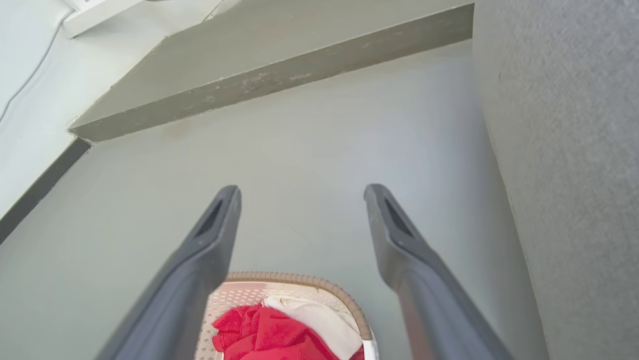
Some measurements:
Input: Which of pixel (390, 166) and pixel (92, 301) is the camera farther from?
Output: pixel (92, 301)
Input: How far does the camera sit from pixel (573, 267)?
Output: 19.6 cm
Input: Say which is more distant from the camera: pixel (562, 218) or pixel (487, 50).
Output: pixel (487, 50)
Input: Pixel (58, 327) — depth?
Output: 58.5 cm
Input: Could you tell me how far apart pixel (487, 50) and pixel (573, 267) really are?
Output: 20.4 cm
